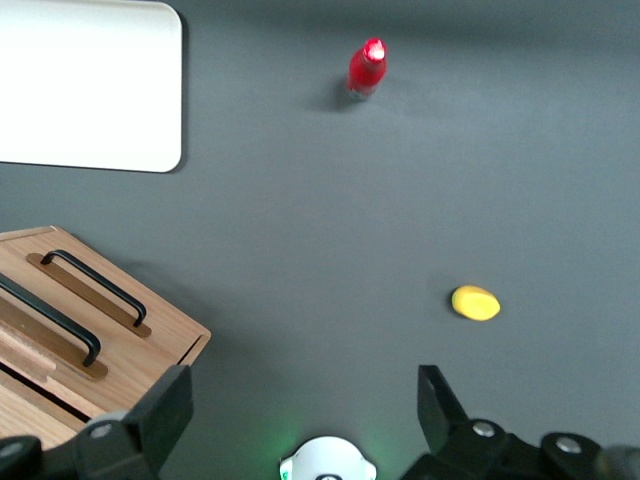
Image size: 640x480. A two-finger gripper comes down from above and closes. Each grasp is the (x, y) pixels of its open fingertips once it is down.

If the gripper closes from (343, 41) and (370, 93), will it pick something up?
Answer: No

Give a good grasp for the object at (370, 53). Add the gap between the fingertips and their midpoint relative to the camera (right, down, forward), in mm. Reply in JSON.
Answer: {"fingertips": [[348, 54], [395, 62]], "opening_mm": 61, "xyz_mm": [60, -232, 489]}

